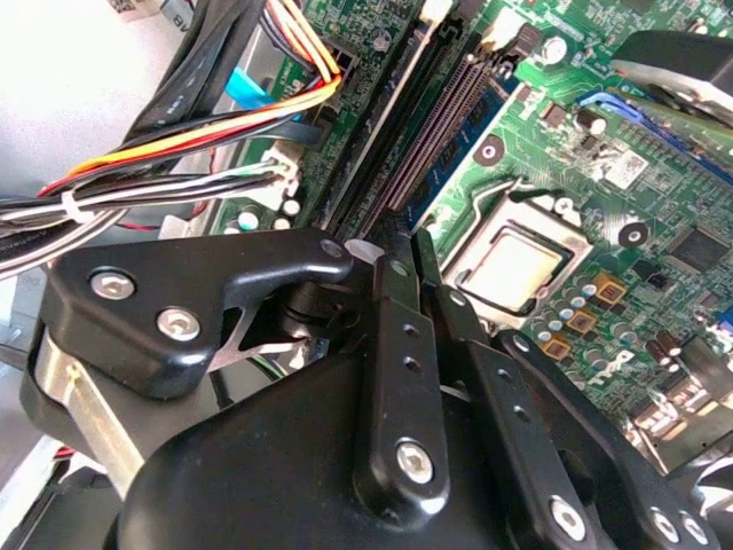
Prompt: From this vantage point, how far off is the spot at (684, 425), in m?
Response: 0.235 meters.

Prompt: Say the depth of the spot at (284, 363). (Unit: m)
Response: 0.213 meters.

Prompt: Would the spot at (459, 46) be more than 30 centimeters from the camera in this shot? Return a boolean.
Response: False

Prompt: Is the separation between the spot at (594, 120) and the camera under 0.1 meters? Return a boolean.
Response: False

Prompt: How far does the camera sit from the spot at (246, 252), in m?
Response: 0.100 meters.

